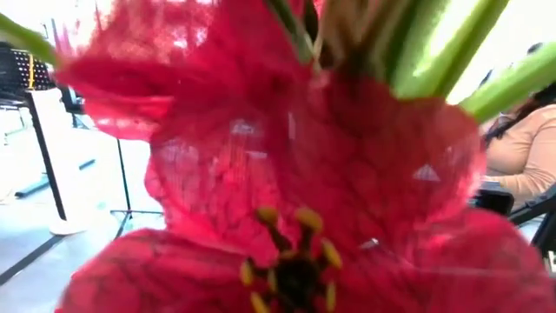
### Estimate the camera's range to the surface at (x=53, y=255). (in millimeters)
Approx. 1649 millimeters.

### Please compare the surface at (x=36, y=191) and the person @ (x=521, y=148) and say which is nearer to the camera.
The person @ (x=521, y=148).

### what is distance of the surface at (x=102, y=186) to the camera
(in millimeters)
Approx. 2372 millimeters.

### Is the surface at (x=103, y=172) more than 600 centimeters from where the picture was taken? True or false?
False.

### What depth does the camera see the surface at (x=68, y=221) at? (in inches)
Approx. 73.4 inches.

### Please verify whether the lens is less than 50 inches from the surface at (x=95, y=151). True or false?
False.

